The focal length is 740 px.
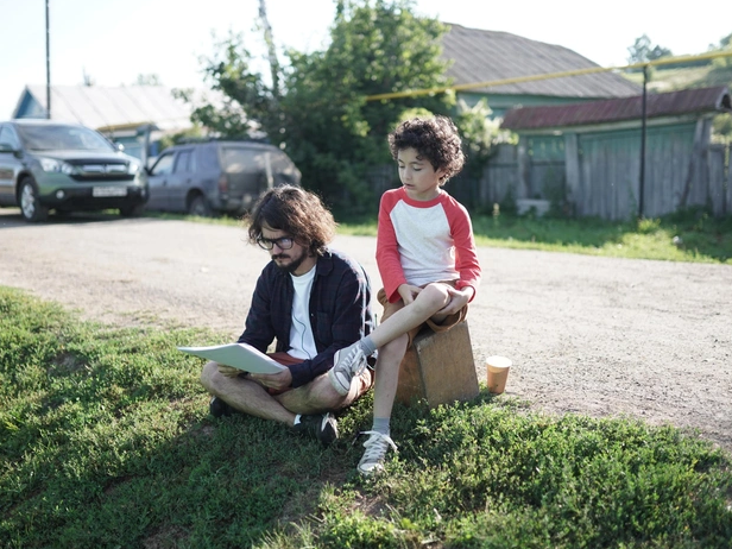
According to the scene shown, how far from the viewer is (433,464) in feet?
10.8

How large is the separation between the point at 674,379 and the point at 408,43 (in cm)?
1429

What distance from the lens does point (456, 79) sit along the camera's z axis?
2099cm

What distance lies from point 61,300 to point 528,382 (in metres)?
4.38

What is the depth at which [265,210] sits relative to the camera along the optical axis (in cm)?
374

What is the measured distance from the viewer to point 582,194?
1396 cm

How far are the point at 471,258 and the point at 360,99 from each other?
13.3 meters

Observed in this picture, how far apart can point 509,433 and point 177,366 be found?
2.32 metres

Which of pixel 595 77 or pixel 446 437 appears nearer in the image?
pixel 446 437

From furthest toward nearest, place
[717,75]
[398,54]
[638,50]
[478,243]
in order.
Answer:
[638,50]
[717,75]
[398,54]
[478,243]

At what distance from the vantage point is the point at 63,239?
34.4 feet

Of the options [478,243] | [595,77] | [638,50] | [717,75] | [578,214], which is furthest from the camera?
[638,50]

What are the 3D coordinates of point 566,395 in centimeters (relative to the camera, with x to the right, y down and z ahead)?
(106, 64, 390)

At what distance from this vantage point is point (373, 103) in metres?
17.4

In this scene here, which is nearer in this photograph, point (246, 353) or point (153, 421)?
point (246, 353)

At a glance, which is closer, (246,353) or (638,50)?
(246,353)

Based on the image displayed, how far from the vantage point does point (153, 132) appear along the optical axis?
90.1ft

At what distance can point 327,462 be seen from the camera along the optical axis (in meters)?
3.45

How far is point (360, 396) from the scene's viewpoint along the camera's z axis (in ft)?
13.3

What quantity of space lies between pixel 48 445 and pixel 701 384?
3632 mm

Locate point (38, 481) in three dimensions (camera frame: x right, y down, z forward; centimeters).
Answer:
(-175, 111, 391)

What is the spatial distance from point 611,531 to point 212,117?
16.6m

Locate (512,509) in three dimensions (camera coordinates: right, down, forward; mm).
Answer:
(566, 905, 2852)
